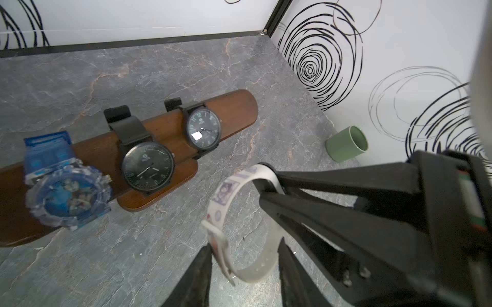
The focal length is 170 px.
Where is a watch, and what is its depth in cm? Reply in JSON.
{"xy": [69, 192], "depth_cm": 10.9}
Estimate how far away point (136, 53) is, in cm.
35.6
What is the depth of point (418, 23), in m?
0.416
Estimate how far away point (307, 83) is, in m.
0.656
